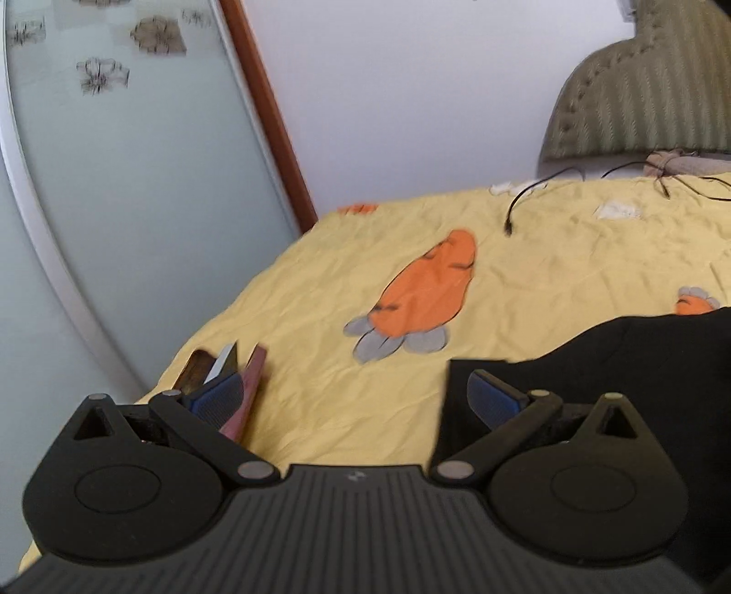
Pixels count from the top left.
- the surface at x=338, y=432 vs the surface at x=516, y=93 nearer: the surface at x=338, y=432
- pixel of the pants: x=617, y=366
